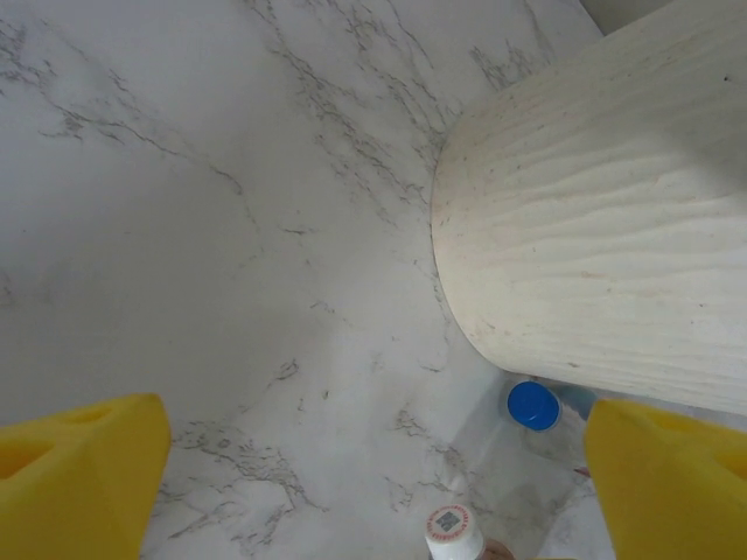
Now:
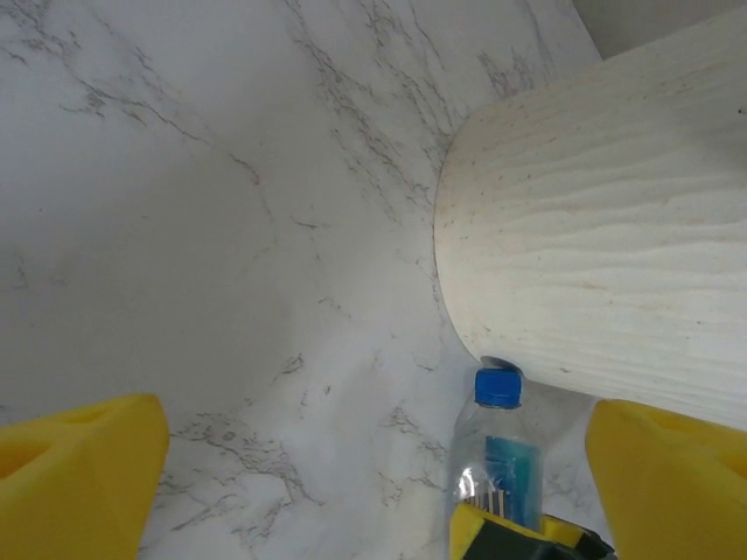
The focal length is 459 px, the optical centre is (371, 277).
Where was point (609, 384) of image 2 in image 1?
[620, 377]
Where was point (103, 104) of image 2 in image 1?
[81, 127]
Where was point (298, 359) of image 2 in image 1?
[292, 365]
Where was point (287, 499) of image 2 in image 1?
[288, 506]
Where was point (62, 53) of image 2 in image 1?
[38, 82]
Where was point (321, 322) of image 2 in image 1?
[315, 327]
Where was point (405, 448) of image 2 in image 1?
[413, 452]
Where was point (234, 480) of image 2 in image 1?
[231, 487]
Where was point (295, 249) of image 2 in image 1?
[283, 255]
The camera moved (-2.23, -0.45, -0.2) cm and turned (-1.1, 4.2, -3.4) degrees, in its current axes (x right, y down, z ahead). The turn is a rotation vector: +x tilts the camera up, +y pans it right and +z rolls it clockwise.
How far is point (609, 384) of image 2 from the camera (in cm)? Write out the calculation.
In image 1: (620, 377)
Lens distortion: small
Without the rotation = (620, 377) rotated by (1.1, -4.2, 3.4) degrees = (571, 377)
Disparity in x = 571 − 609 = -38 px
Pixels from centre = 571 − 371 = 200 px
Depth = (focal length × move right − pixels from centre × move ahead) ÷ disparity = (459 × (-2.23) − 200 × (-0.2)) ÷ (-38) = (-1023.57 − (-40)) ÷ (-38) = -983.57 ÷ (-38) = 25.9 cm
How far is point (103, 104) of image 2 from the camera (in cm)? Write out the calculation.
In image 1: (81, 127)
Lens distortion: small
Without the rotation = (81, 127) rotated by (1.1, -4.2, 3.4) degrees = (40, 90)
Disparity in x = 40 − 103 = -63 px
Pixels from centre = 40 − 371 = -331 px
Depth = (focal length × move right − pixels from centre × move ahead) ÷ disparity = (459 × (-2.23) − (-331) × (-0.2)) ÷ (-63) = (-1023.57 − 66.2) ÷ (-63) = -1089.77 ÷ (-63) = 17.3 cm
